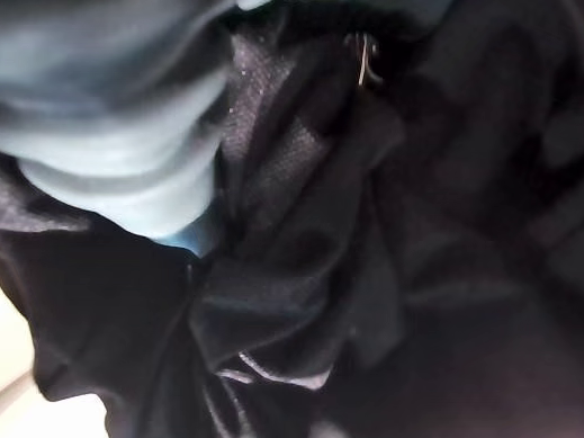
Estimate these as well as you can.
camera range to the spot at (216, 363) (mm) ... 81
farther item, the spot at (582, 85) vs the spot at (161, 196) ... spot at (582, 85)
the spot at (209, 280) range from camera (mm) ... 77
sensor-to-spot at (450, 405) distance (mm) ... 94
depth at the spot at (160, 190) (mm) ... 72
